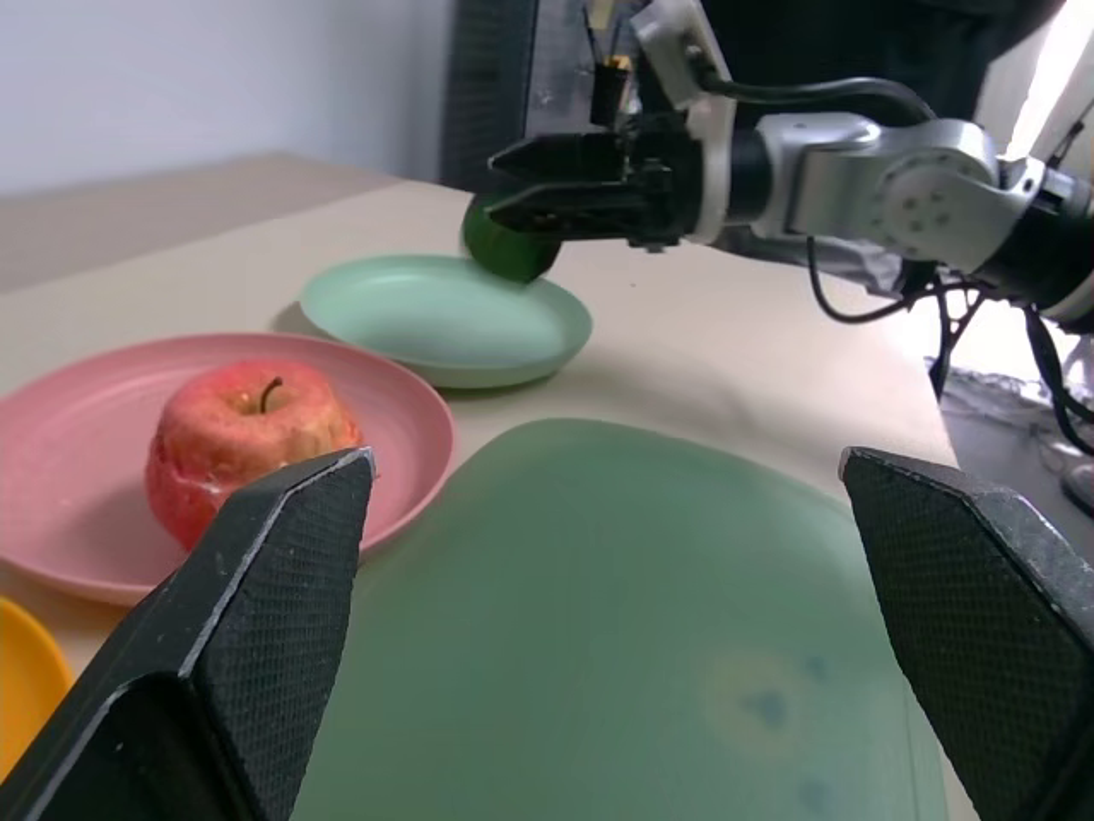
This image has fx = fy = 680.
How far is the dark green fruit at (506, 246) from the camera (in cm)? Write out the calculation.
True span ~ 5.3 cm
Edges: (463, 219), (545, 271)
Apparent span = sqrt((545 - 463)**2 + (271 - 219)**2) = 97 px
Distance from the camera = focal length * true span / apparent span = 680 * 5.3 / 97 = 37.2 cm
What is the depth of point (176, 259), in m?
0.518
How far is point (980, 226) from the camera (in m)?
0.319
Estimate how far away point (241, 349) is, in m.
0.363
